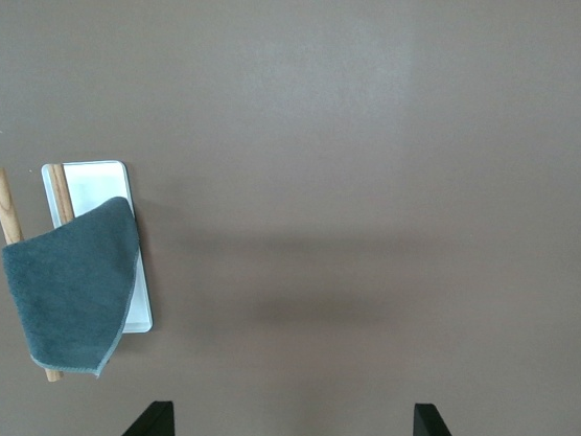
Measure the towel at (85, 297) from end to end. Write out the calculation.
True size ~ 16.8 cm
Endpoints: (62, 226), (106, 361)
Apparent size = sqrt((106 - 62)**2 + (361 - 226)**2) = 142 px
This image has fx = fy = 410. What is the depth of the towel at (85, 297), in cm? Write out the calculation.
Distance from the camera = focal length * true size / apparent size = 410 * 16.8 / 142 = 48.5 cm
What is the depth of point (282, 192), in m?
0.532
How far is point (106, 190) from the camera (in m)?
0.529
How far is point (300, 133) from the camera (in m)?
0.512
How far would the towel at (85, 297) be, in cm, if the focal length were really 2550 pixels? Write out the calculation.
Distance from the camera = focal length * true size / apparent size = 2550 * 16.8 / 142 = 301.7 cm
